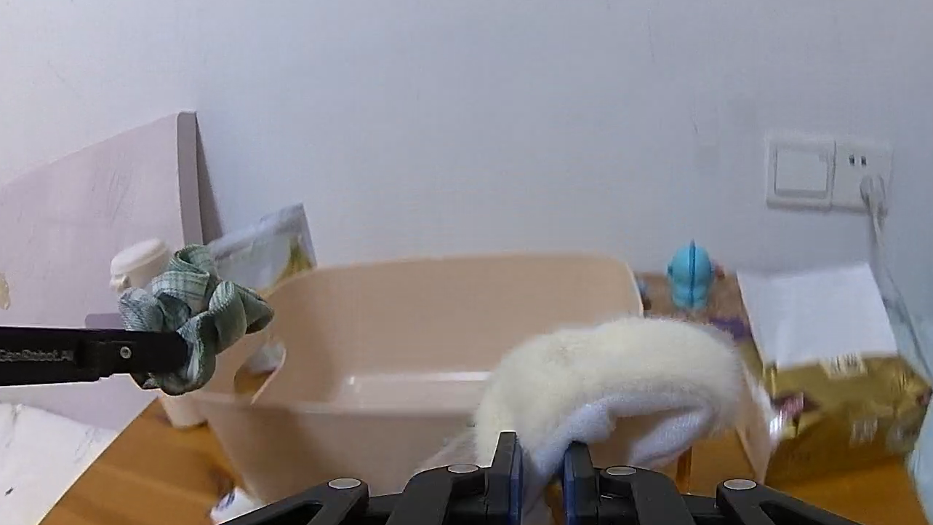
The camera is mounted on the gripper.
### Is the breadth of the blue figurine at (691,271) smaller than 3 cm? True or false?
False.

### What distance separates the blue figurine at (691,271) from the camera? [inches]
Around 22.2 in.

